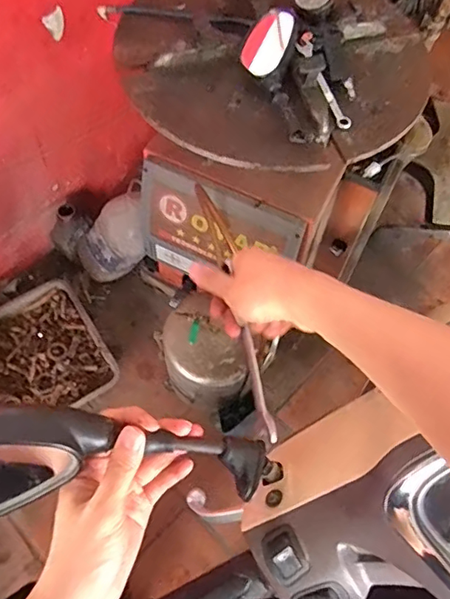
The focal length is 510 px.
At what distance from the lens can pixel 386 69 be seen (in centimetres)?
86.0

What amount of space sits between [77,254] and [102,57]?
1.759 ft

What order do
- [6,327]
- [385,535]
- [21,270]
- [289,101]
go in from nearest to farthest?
1. [385,535]
2. [289,101]
3. [6,327]
4. [21,270]

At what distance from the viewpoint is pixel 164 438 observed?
362mm

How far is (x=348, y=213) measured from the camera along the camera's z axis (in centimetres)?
114.0

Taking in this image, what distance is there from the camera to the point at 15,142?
3.806 ft

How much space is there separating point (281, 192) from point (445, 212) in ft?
1.67

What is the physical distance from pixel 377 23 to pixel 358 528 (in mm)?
857

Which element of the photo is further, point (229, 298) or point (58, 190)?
point (58, 190)

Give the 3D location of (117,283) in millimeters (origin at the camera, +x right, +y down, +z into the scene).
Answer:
(-307, -46, 1481)

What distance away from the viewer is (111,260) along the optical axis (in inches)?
54.23

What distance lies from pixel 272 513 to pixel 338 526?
4.9 centimetres

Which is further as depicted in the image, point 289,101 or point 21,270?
point 21,270

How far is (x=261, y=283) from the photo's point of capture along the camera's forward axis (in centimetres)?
38.6

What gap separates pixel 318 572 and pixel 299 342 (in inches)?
41.00

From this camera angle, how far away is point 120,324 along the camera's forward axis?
1469 millimetres

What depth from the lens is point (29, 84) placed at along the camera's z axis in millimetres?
1095

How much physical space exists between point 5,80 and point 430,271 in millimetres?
1274

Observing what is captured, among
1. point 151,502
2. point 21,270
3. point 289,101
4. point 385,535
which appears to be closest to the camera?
point 385,535

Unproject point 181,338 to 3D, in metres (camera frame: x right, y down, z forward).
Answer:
(-0.089, 0.079, 1.063)

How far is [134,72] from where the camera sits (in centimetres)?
84.7

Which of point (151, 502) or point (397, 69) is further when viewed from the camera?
point (397, 69)

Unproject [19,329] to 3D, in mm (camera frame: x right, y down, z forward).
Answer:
(-530, 77, 1354)
